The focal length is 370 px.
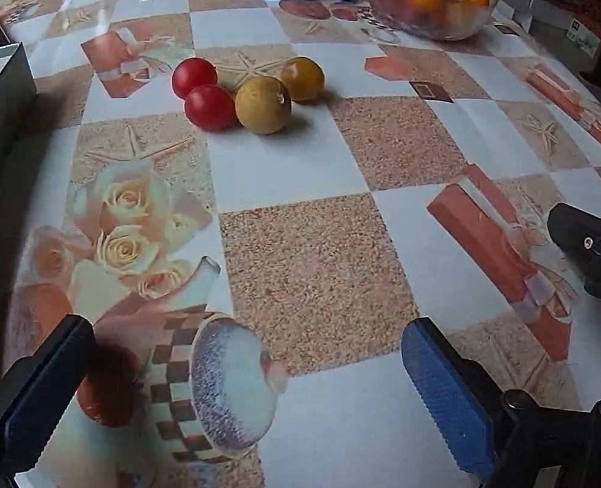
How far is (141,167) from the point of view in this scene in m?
0.15

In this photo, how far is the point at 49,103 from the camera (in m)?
0.17

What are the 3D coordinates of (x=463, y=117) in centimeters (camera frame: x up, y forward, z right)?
(7.3, 20.1, 10.0)

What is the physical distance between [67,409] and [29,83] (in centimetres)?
18.1

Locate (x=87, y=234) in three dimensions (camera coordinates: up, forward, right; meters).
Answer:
(0.003, 0.127, -0.081)

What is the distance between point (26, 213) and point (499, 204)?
0.22 metres

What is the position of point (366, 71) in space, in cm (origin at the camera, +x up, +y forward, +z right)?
(10.6, 21.4, 4.4)

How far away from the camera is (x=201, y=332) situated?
11.5 cm

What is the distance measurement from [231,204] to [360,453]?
10.2 centimetres

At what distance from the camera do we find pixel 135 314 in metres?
0.11

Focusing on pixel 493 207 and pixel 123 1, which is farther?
pixel 123 1

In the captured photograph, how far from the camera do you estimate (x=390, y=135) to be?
179 millimetres

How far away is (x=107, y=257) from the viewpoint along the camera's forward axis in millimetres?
124

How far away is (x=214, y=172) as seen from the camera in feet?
0.50

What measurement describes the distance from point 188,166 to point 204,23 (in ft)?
0.49

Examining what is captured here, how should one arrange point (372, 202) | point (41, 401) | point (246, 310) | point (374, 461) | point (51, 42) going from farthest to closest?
point (51, 42) → point (372, 202) → point (246, 310) → point (374, 461) → point (41, 401)

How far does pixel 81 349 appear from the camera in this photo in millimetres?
94

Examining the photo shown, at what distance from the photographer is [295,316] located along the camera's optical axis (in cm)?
12.3

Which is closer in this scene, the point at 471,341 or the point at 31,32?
the point at 471,341

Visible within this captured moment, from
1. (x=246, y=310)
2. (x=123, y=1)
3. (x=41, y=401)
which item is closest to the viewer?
(x=41, y=401)

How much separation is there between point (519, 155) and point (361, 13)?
0.595 ft

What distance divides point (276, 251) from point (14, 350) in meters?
0.10

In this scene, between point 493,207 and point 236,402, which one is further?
point 493,207
